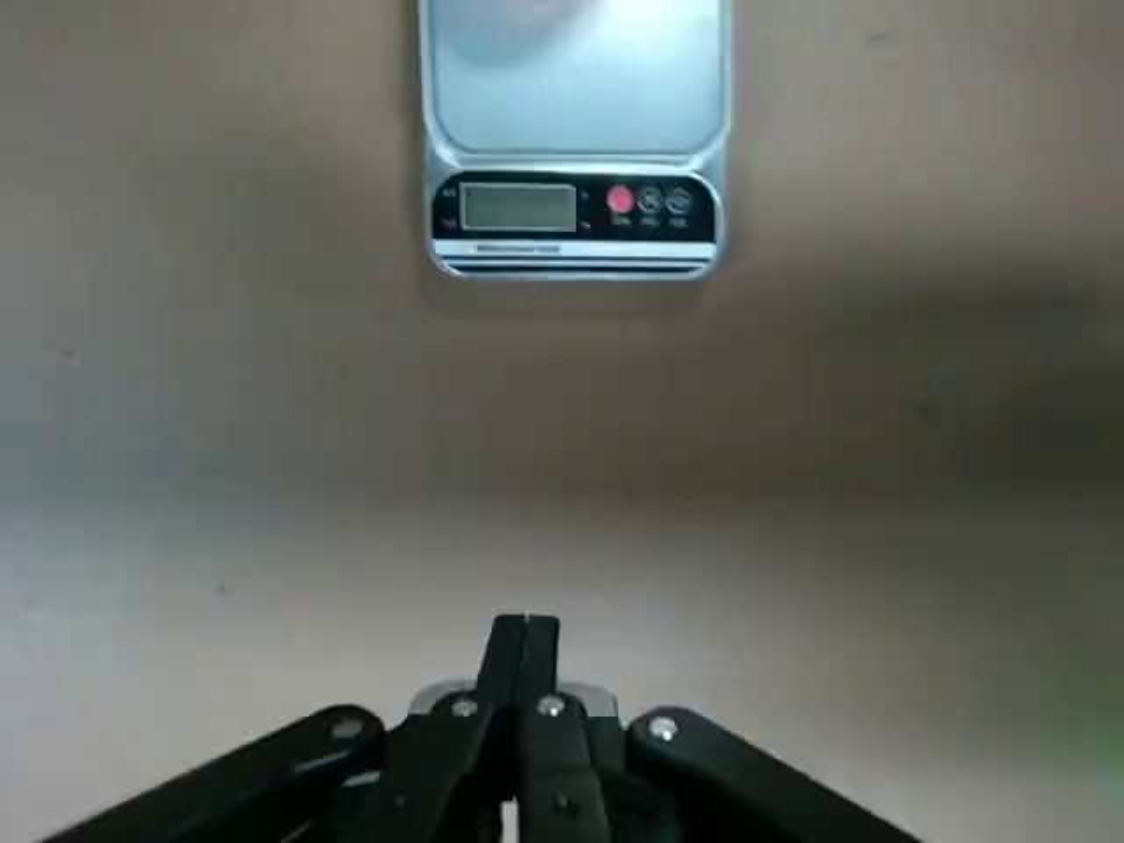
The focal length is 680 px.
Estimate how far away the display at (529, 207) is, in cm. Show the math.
Actual span ~ 5.5 cm
Opposite edges: (462, 207), (575, 207)
Span in the image = 575 - 462 = 113 px
Distance from the camera = focal length * actual span / span in the image = 680 * 5.5 / 113 = 33.1 cm
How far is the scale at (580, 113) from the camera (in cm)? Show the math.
Actual span ~ 14.1 cm
Opposite edges: (427, 140), (726, 140)
Span in the image = 726 - 427 = 299 px
Distance from the camera = focal length * actual span / span in the image = 680 * 14.1 / 299 = 32.1 cm
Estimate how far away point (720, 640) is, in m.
0.388
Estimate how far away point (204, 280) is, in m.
0.341
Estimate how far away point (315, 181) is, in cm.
34.2
